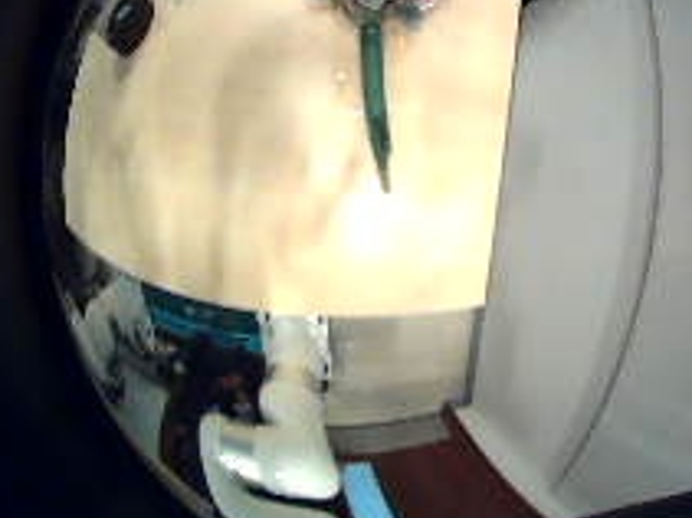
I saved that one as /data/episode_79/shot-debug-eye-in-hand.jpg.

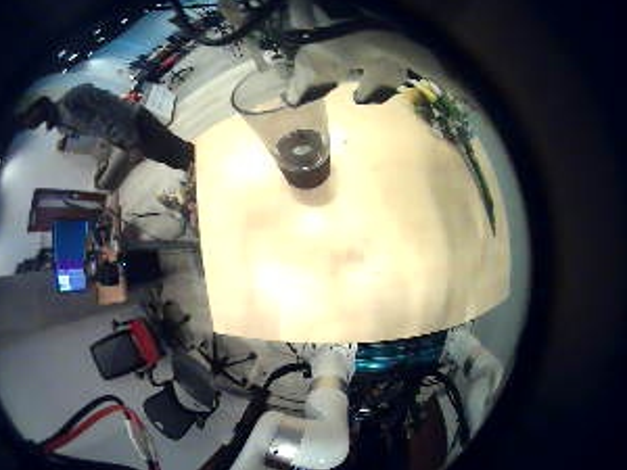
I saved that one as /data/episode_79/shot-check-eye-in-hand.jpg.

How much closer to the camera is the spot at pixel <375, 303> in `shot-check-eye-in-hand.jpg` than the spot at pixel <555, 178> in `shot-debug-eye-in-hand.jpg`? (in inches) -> 10.3 inches
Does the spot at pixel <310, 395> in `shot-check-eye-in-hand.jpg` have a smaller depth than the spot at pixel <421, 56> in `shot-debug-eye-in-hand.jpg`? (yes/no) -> yes
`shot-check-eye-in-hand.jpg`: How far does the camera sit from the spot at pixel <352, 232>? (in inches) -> 15.2 inches
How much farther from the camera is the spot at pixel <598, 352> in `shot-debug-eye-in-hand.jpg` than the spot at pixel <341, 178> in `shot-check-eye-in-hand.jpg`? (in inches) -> 4.5 inches
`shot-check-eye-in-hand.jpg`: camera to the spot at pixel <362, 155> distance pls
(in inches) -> 15.8 inches
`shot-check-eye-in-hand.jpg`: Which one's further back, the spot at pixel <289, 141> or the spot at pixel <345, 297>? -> the spot at pixel <345, 297>
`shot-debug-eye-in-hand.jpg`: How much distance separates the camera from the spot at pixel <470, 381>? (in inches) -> 54.0 inches
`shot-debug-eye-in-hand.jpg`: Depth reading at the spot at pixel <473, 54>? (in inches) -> 12.3 inches
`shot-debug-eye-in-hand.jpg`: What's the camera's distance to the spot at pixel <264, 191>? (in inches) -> 16.3 inches
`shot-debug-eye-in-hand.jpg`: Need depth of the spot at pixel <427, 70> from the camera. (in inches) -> 13.1 inches
